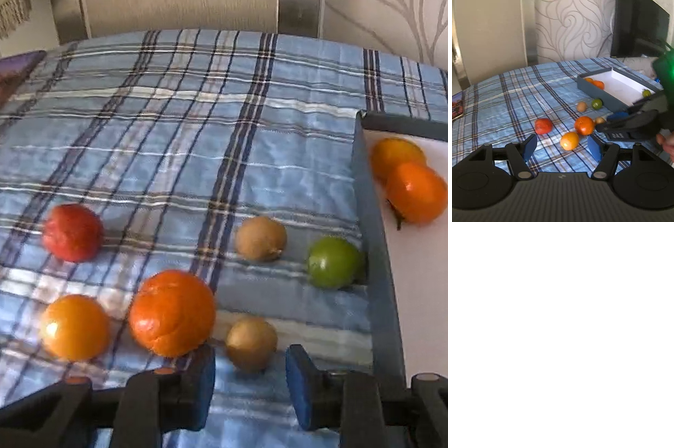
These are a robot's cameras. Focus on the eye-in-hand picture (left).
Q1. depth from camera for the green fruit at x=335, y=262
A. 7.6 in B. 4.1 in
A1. A.

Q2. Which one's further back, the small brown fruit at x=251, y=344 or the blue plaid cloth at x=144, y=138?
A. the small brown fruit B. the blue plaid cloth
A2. B.

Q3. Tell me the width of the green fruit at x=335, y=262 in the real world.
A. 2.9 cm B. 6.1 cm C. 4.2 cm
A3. A.

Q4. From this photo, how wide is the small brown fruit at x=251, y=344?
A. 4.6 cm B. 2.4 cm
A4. B.

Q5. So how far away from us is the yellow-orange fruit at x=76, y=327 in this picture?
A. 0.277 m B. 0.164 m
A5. B.

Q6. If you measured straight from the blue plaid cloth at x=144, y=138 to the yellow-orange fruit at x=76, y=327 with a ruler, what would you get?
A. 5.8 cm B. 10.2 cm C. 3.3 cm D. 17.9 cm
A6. D.

